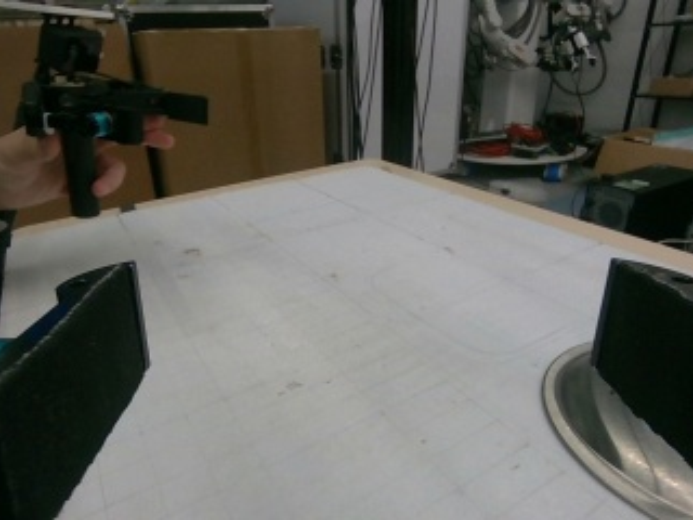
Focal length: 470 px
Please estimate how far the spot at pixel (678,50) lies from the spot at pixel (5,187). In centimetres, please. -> 379.2 cm
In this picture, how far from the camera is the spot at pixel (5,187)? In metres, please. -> 0.359 m
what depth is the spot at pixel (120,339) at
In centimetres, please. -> 7.9 cm
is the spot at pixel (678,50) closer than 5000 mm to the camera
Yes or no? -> Yes
